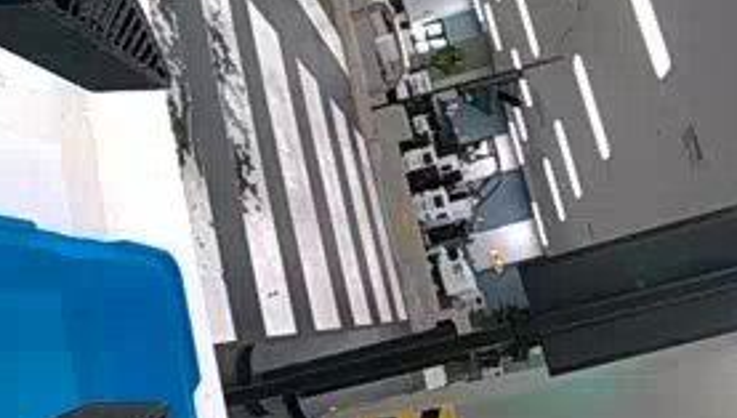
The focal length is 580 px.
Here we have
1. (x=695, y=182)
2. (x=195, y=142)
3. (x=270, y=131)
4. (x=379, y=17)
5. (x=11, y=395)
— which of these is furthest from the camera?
(x=379, y=17)

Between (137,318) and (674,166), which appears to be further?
(674,166)

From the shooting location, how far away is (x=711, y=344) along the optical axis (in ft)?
7.35

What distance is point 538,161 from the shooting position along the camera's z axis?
6.90m

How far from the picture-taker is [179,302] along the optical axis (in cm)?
50.4

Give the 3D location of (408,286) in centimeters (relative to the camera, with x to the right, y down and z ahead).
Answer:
(49.6, 96.3, 712.5)

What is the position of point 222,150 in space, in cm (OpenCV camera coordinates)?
(-70.0, -27.7, 280.2)

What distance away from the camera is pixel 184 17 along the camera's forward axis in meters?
2.83

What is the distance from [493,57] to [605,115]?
4.693 feet

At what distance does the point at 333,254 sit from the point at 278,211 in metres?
1.06

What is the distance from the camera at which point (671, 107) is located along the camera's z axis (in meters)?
4.39

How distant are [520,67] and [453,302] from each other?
2.88 meters

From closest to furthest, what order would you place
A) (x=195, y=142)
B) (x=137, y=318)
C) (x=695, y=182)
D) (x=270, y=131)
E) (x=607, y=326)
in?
(x=137, y=318)
(x=607, y=326)
(x=195, y=142)
(x=270, y=131)
(x=695, y=182)

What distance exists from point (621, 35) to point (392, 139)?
2.77 meters

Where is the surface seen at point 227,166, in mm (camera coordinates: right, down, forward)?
(-679, -202, 2818)

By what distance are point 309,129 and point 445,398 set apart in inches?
102.52

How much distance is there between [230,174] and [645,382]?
2029 mm

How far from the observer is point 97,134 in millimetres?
589

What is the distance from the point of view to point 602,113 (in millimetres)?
6391

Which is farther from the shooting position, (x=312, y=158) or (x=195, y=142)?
(x=312, y=158)

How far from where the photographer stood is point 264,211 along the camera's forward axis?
10.259ft

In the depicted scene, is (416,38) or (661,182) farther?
(416,38)

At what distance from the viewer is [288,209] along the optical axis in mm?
3548
